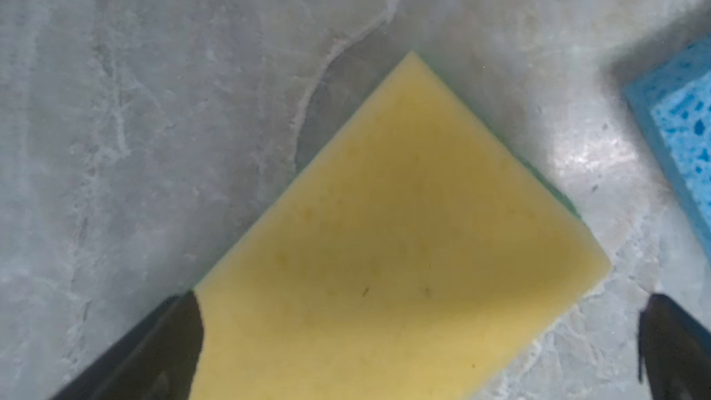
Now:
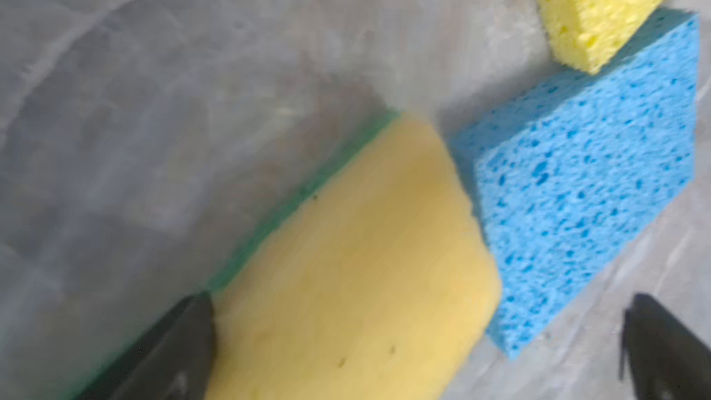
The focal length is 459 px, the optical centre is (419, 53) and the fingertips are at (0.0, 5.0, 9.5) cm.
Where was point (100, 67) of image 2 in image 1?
[330, 109]
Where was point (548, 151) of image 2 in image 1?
out of view
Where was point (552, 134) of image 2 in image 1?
out of view
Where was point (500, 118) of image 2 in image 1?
[697, 53]
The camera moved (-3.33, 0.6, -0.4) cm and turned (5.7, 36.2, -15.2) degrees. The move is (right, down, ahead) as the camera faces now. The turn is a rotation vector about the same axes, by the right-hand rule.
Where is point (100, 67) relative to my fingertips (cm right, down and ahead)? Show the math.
Same point in image 1: (330, 109)
Lens distortion: small
Corrected for the turn = (330, 109) rotated by (-5.7, -36.2, 15.2) degrees = (-108, 104)
Shift in x = -108 − 100 = -208 px
Pixels from centre = -108 − 419 = -527 px
Depth = (focal length × move right − pixels from centre × move ahead) ÷ shift = (459 × (-3.33) − (-527) × (-0.4)) ÷ (-208) = (-1528.47 − 210.8) ÷ (-208) = -1739.27 ÷ (-208) = 8.4 cm
Right of the camera = (x − centre x) × depth ÷ focal length = (100 − 419) × 8.4 ÷ 459 = -5.8 cm
Down from the camera = (y − centre y) × depth ÷ focal length = (67 − 53) × 8.4 ÷ 459 = 0.3 cm
Offset = (right, down, depth) − fingertips = (-5.8, 0.3, 8.4) − (0.0, 5.0, 9.5) = (-5.8, -4.7, -1.1) cm
If I closed now, would that point be between the fingertips? no
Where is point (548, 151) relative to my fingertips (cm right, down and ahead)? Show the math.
Same point in image 1: out of view, so can't triangulate
Estimated depth ≈ 14.2 cm
Right of the camera ≈ 4.0 cm
Down from the camera ≈ 2.8 cm
Offset = (right, down, depth) − fingertips = (4.0, 2.8, 14.2) − (0.0, 5.0, 9.5) = (4.0, -2.2, 4.7) cm
If I closed now, would that point be between the fingertips? no
